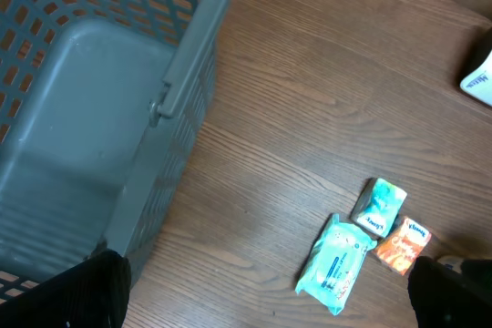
what's the side-to-side gap from the fingers to the grey plastic basket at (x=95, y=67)
In inches, please.

9.8 inches left.

At what distance from the camera does the grey plastic basket appear, in inches?

16.7 inches.

Please tell me how far I should go up or down in the gripper frame to center on the grey plastic basket. In inches, please.

0.5 inches up.

